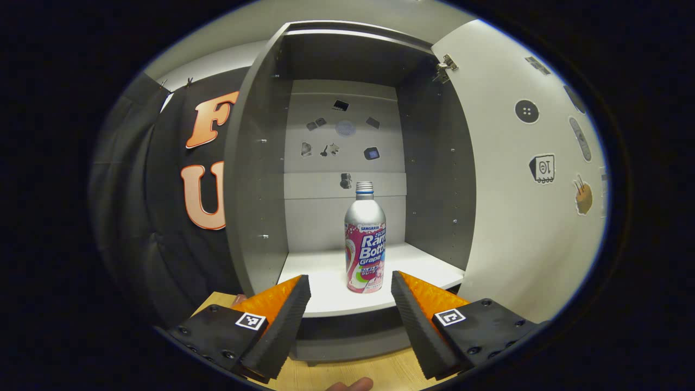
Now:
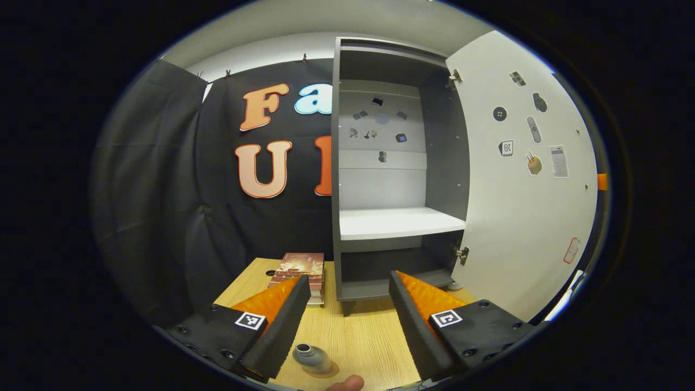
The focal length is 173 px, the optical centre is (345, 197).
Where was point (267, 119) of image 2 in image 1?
[214, 134]
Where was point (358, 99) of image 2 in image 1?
[314, 104]
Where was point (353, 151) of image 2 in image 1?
[305, 174]
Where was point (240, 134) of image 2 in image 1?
[187, 152]
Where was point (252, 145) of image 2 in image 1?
[197, 166]
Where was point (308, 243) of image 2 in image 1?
hidden
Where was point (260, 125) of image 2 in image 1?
[206, 141]
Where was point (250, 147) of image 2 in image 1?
[195, 169]
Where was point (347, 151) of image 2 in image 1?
[296, 174]
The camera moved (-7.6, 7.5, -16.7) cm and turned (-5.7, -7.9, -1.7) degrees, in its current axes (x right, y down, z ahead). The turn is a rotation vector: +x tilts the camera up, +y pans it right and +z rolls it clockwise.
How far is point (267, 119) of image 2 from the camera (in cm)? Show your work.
Match in image 1: (214, 134)
Lens distortion: too large to triangulate
Estimated depth ≈ 77.6 cm
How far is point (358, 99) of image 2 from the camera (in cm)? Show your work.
Match in image 1: (314, 104)
Lens distortion: too large to triangulate
Estimated depth ≈ 60.6 cm
